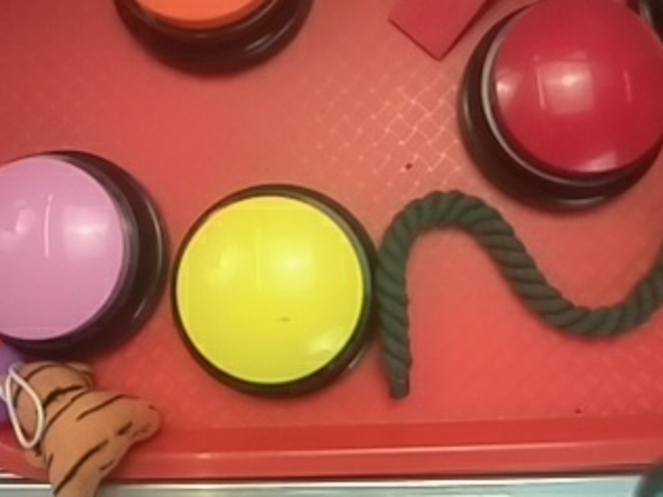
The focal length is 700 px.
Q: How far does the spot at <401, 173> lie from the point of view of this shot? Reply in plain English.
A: 299mm from the camera.
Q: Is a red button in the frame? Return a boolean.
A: True
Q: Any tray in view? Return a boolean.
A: True
